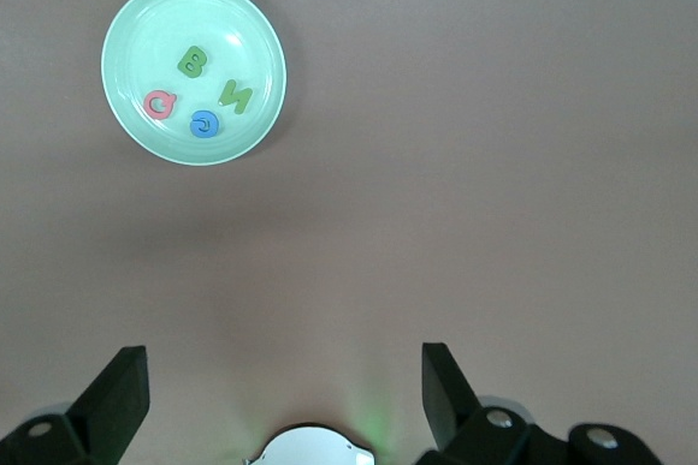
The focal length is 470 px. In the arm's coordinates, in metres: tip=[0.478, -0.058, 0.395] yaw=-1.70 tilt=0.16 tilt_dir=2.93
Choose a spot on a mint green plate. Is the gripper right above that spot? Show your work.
Mint green plate: at (126, 27)
Going straight down, the gripper lands at: (306, 141)
Error right in the picture: about -0.190 m
Error up in the picture: about 0.132 m
Picture right, in the arm's axes = (cos(yaw), sin(yaw)) = (cos(-1.70), sin(-1.70)) = (-0.129, -0.992)
Picture up, in the arm's axes = (-sin(yaw), cos(yaw)) = (0.992, -0.129)
Move = error right * picture right + error up * picture up = -0.190 * (-0.129, -0.992) + 0.132 * (0.992, -0.129) = (0.155, 0.171) m
Target = tip + move = (0.478, -0.058) + (0.155, 0.171) = (0.633, 0.113) m
Distance to move = sqrt(0.155^2 + 0.171^2) = 0.231 m
Lined up (within 0.02 m)? 0.231 >= 0.02, so no
